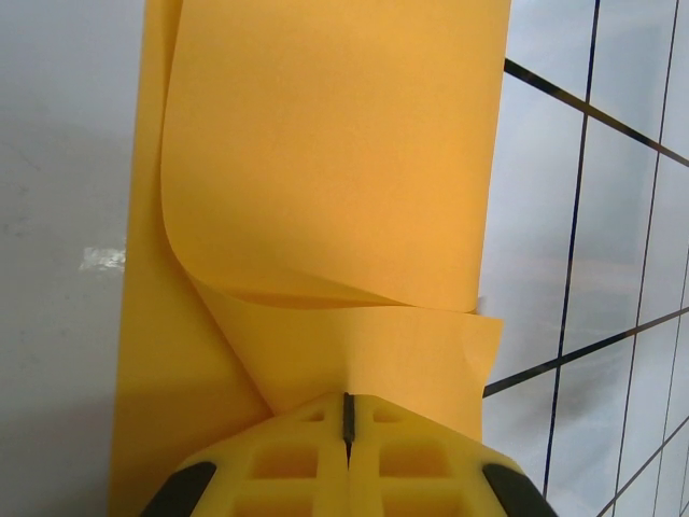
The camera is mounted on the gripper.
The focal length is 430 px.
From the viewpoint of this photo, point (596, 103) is 17 cm away.
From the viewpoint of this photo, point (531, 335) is 15 cm away.
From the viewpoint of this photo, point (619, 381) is 23 cm away.
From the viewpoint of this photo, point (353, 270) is 9 cm away.
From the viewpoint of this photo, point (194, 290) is 7 cm away.
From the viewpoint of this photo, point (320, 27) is 8 cm away.
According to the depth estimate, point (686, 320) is 32 cm from the camera.
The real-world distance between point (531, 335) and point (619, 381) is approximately 12 cm.
